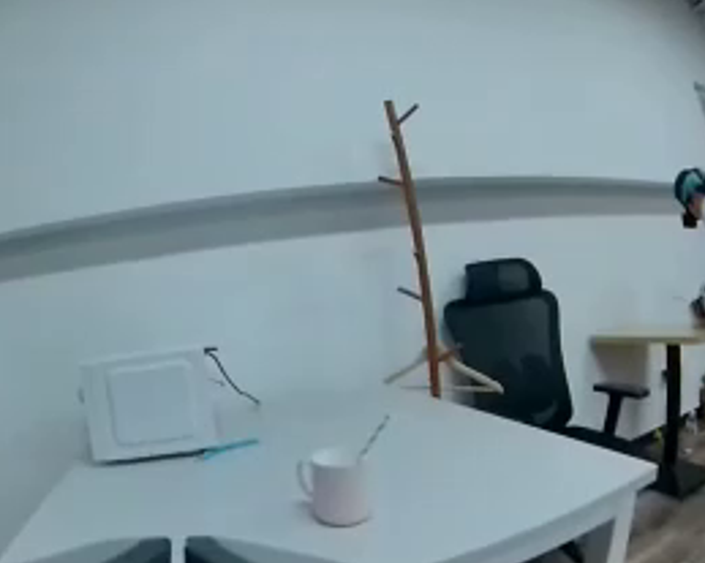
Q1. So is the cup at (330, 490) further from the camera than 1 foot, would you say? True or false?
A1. true

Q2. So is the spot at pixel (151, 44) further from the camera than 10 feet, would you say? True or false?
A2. false

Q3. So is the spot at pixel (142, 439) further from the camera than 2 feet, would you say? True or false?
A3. true

